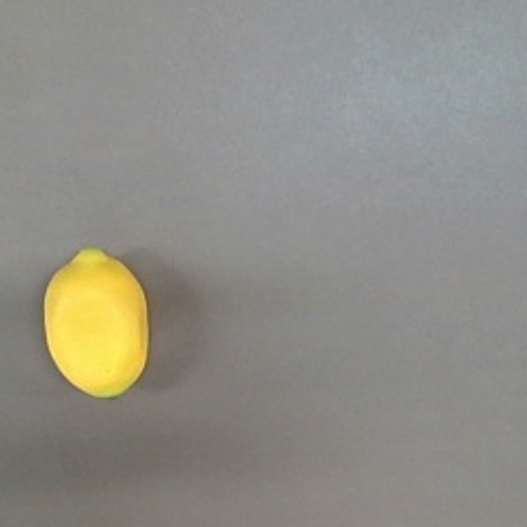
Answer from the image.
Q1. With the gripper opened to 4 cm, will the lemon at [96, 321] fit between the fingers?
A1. no

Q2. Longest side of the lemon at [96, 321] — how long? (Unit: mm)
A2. 91

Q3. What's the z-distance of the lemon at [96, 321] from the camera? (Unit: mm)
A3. 480

